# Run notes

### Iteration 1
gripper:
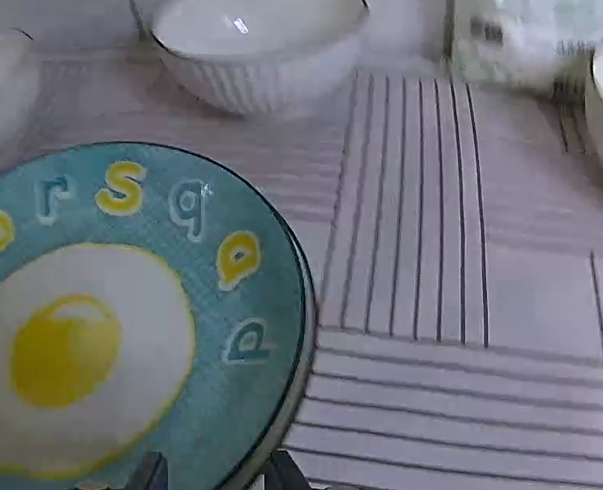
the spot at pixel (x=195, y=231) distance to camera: 22.2 cm

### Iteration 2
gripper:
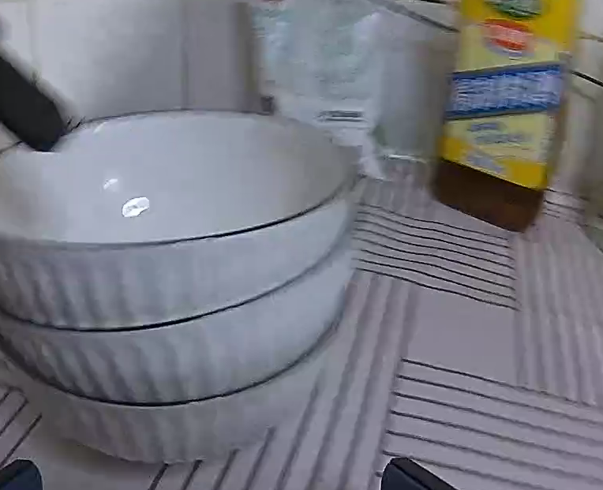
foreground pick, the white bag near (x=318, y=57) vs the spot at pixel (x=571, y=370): The spot at pixel (x=571, y=370)
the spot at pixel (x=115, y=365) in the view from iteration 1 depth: 20.3 cm
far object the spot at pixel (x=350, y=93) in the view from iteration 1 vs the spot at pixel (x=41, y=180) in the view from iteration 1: The spot at pixel (x=350, y=93) in the view from iteration 1
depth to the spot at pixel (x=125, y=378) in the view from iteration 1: 19.8 cm
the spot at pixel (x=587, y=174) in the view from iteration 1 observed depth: 29.8 cm
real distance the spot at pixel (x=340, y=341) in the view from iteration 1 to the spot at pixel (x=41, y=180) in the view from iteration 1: 14.7 cm
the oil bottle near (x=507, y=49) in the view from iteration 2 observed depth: 33.8 cm
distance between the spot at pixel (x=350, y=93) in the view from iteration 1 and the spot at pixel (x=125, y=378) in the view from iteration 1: 22.7 cm
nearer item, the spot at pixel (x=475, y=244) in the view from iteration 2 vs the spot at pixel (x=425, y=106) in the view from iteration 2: The spot at pixel (x=475, y=244) in the view from iteration 2
